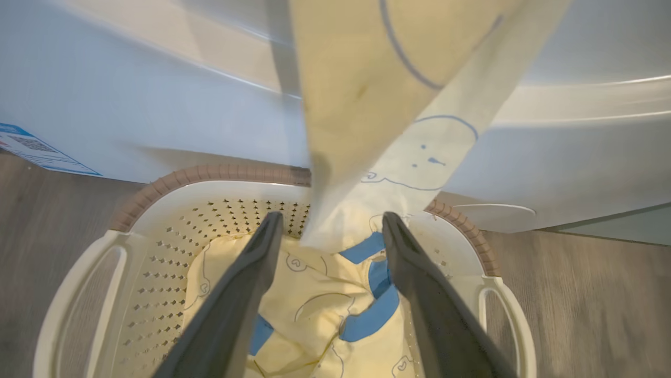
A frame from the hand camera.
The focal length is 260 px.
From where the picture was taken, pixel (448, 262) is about 225 mm away.
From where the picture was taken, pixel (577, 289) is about 415 mm away.
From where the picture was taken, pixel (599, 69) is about 105 mm away.
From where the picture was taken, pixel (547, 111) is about 121 mm away.
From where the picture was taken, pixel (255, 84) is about 123 mm away.
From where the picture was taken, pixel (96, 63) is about 117 mm away.
